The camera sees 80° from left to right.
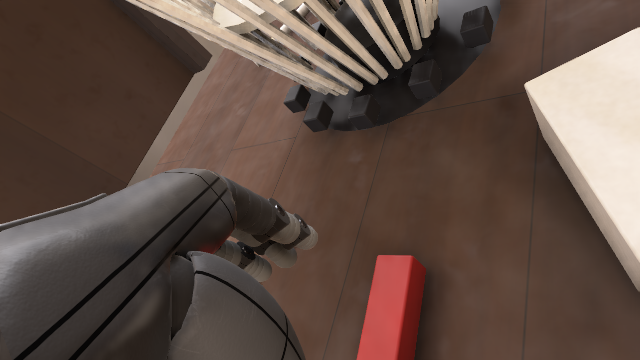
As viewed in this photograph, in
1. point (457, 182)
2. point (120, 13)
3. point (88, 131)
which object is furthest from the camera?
point (120, 13)

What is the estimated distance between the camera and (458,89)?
36.5 cm

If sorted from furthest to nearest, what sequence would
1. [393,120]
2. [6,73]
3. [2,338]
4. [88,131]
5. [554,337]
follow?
[88,131] → [6,73] → [393,120] → [554,337] → [2,338]

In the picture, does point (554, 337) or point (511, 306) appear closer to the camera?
point (554, 337)

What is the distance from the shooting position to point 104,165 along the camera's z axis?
1.254 m

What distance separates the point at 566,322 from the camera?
217 mm

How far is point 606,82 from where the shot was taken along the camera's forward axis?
0.215 m

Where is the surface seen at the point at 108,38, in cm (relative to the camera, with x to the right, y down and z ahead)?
(-71.8, -48.0, 129.0)

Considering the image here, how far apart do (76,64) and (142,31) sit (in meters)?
0.274

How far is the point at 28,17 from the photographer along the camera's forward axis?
3.687 ft

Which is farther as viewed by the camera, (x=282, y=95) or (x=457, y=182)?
(x=282, y=95)

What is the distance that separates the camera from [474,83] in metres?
0.357

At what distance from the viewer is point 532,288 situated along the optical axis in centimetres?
23.7

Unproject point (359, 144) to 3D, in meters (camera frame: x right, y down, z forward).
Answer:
(0.043, -0.038, 0.410)

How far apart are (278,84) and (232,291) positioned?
563 mm

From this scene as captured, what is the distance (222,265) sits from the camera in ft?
0.258

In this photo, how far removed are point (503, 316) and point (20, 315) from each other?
0.253m

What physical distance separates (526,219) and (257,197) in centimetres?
20.7

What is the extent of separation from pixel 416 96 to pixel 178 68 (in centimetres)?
133.3

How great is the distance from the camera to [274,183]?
1.531ft

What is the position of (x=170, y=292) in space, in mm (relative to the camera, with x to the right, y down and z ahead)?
(-27, 20, 68)

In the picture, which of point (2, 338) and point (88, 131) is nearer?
point (2, 338)

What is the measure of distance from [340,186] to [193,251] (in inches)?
12.39
